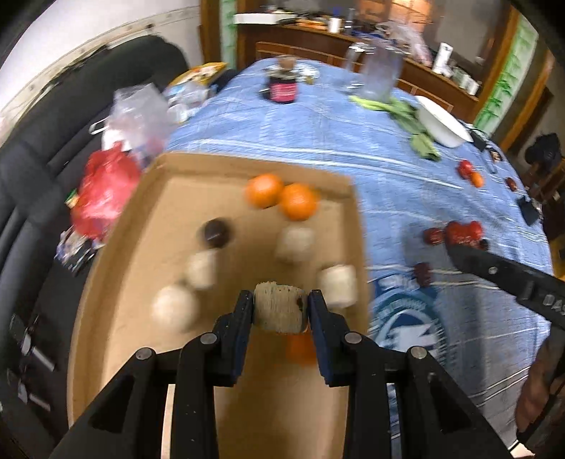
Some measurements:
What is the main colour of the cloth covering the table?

Blue

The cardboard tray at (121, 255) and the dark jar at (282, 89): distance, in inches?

Around 13.4 inches.

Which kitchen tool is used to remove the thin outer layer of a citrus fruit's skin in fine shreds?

A zester

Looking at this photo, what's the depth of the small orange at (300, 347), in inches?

Around 5.2 inches.

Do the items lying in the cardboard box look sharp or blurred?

Blurred

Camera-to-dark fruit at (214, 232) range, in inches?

Around 6.7 inches.

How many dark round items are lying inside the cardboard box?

One

